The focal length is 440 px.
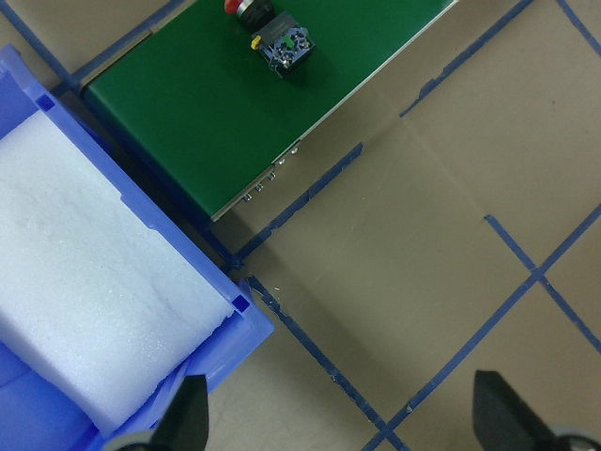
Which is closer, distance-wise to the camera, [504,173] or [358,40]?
[358,40]

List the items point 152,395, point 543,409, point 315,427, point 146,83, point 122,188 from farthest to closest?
point 543,409, point 315,427, point 152,395, point 146,83, point 122,188

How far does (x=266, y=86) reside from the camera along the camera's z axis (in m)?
0.385

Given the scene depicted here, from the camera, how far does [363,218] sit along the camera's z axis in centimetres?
47.1

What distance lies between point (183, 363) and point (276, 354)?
94mm

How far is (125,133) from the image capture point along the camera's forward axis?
372mm

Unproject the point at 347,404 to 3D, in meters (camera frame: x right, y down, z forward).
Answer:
(0.047, 0.186, 0.457)

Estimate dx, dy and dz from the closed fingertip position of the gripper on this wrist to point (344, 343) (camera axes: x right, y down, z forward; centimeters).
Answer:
(3.1, 6.5, 30.0)

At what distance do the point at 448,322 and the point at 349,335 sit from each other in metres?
0.112

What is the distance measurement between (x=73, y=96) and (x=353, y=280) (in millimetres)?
340

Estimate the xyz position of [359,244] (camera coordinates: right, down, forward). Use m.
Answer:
(0.060, 0.019, 0.468)

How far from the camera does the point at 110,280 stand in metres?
0.400

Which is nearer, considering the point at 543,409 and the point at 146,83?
the point at 146,83

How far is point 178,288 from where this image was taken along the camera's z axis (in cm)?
40.8

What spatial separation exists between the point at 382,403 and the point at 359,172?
0.248 m

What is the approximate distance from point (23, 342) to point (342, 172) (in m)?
0.343

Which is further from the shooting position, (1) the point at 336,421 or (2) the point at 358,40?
(1) the point at 336,421

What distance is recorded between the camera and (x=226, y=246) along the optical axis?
1.470 ft

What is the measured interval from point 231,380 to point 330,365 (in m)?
0.102

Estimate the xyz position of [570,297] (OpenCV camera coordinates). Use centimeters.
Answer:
(30.9, 8.1, 50.1)

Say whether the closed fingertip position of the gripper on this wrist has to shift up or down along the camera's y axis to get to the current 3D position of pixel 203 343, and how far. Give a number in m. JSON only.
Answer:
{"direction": "down", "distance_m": 0.052}

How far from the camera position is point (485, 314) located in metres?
0.485

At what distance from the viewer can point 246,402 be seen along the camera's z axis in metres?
0.443

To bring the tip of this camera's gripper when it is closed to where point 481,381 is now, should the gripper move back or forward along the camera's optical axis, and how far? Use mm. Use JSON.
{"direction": "back", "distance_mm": 22}

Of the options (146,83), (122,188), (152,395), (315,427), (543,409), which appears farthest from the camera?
(543,409)

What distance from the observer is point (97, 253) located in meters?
0.400

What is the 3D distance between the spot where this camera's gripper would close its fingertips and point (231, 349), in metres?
0.168
